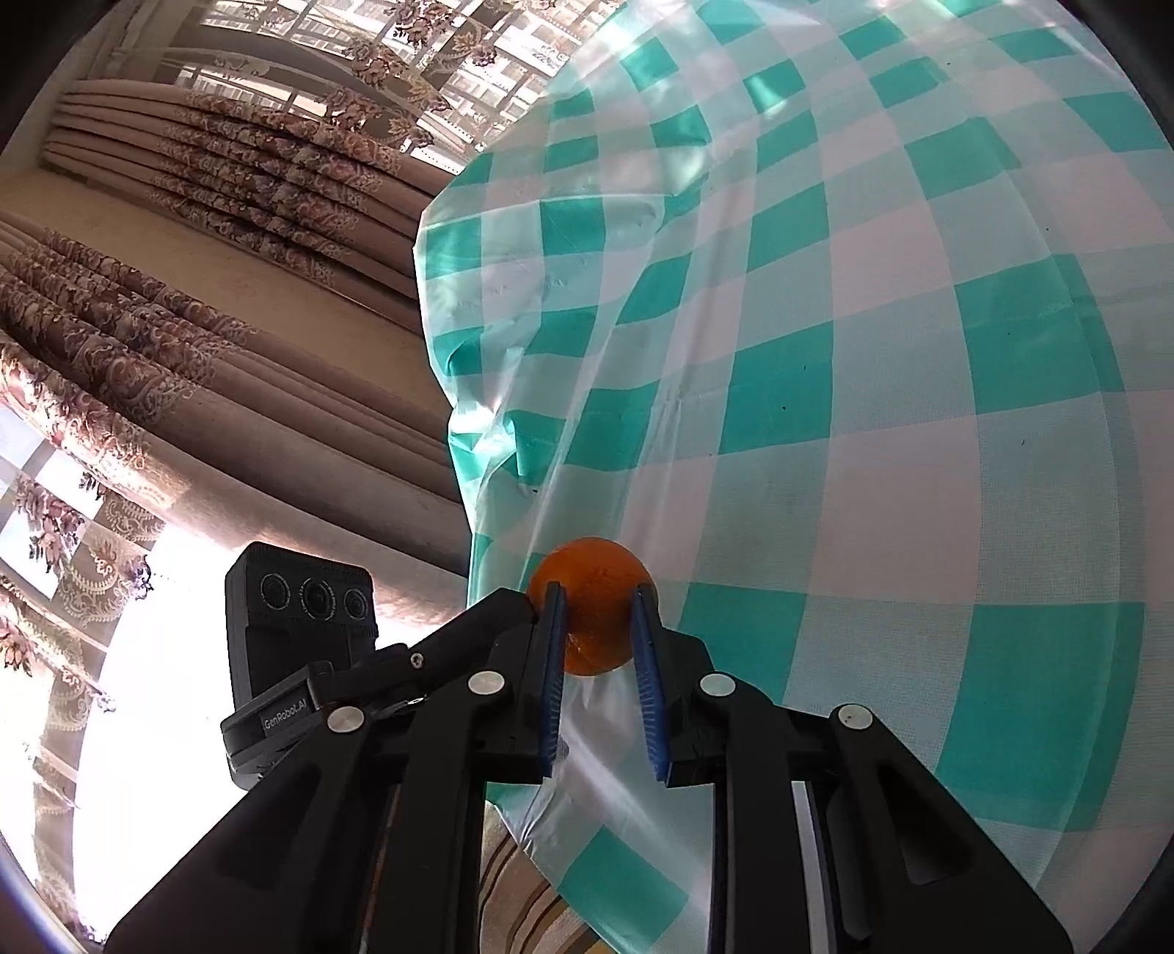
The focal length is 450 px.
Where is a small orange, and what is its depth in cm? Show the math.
Pixel: (601, 574)
Opposite edges: (568, 543), (626, 661)
Size in the image = √((626 - 568)² + (661 - 543)²) = 131 px
Physical size ≈ 4.2 cm
Depth = focal length · physical size / size in the image = 450 · 4.2 / 131 = 14.4 cm
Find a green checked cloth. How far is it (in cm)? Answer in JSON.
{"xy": [805, 306], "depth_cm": 17.9}
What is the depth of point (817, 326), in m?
0.169
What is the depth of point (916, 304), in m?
0.128
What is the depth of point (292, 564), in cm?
18.5
